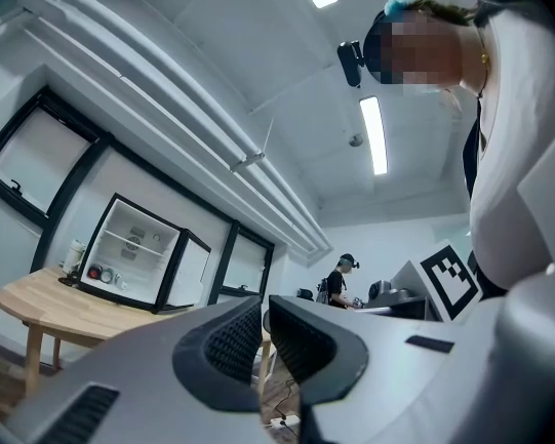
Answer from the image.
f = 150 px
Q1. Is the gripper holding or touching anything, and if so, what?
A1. The gripper doesn't appear to be holding anything.

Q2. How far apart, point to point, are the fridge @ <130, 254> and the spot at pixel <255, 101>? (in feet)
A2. I get 7.3 ft.

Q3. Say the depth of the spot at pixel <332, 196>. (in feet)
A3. Roughly 11.4 ft from the viewpoint.

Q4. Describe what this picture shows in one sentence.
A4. A wide-angle view past a gripper's two dark jaws shows a white room with a wooden table, an open fridge, a person close by on the right and another person in dark clothes further back.

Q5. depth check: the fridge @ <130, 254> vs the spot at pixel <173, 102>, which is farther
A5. Looks like the spot at pixel <173, 102>.

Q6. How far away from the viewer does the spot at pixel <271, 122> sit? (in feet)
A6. 6.2 ft.

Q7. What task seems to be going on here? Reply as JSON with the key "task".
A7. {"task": "unclear; a gripper is being used in a room with people wearing head-mounted gear"}

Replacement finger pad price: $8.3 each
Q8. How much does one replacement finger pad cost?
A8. One replacement finger pad costs $8.3.

